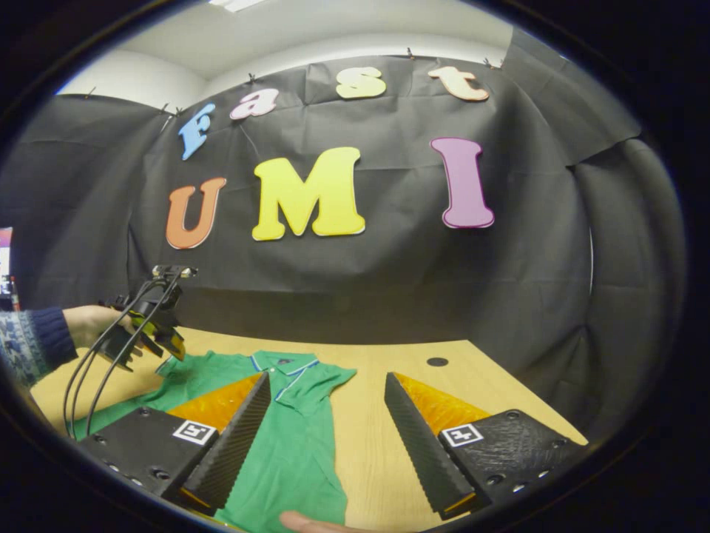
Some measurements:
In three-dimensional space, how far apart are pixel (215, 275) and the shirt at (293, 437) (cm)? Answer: 63.7 centimeters
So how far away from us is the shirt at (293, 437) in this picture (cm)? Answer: 25.0 centimeters
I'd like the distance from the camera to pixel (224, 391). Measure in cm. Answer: 10.0 centimeters
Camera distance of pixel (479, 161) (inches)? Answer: 22.2 inches
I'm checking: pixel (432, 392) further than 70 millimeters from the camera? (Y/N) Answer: Y
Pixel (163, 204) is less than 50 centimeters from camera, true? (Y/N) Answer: N
